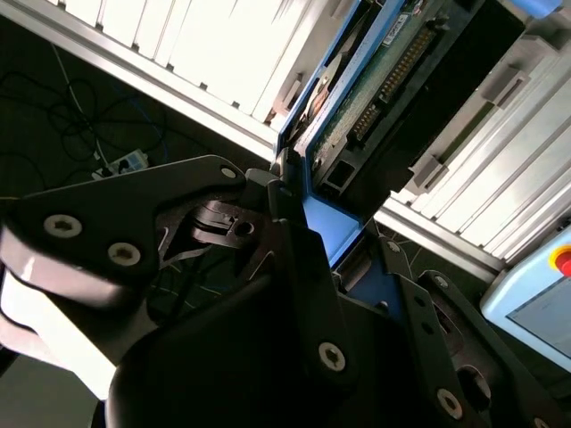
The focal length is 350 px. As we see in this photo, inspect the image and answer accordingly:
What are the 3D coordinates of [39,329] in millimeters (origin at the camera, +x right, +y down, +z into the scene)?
(-51, 24, 72)

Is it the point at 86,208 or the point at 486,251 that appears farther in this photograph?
the point at 486,251

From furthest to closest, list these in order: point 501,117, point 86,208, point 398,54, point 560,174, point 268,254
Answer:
point 560,174 > point 501,117 > point 398,54 > point 268,254 > point 86,208

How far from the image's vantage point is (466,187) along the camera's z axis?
42.0cm

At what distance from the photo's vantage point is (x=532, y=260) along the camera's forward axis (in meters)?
0.424

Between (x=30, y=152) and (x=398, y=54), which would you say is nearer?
(x=398, y=54)

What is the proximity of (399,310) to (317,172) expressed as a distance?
6.6 centimetres

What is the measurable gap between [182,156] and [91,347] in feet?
4.300

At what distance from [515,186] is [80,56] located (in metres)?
0.511

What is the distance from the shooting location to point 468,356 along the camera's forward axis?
10.2cm

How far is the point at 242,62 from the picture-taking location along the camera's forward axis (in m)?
0.369

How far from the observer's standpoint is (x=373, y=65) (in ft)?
0.451

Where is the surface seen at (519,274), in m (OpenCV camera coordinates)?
(0.291, 0.077, 0.433)

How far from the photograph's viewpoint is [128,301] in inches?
2.69

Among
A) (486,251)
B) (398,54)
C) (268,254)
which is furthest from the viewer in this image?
(486,251)

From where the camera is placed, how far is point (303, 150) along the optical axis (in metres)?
0.166

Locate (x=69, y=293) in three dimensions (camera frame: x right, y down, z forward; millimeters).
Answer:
(-41, 15, 66)

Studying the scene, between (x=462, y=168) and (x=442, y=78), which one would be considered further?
(x=462, y=168)

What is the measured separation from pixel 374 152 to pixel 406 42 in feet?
0.123

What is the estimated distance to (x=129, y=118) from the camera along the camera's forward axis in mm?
1247

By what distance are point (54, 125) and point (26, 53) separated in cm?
24.0

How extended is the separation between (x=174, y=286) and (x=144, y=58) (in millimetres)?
1324

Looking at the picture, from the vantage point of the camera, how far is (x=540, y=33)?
1.018 feet
